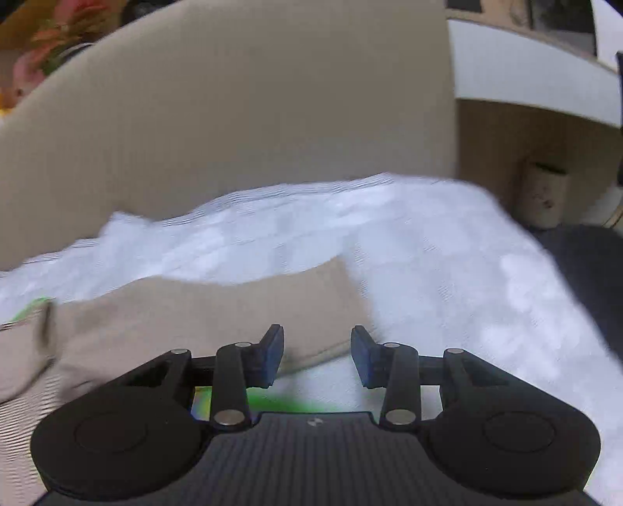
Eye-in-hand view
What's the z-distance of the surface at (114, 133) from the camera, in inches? 12.6 inches.
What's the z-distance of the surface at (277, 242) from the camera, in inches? 12.3 inches.
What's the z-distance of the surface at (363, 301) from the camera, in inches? 9.0 inches.
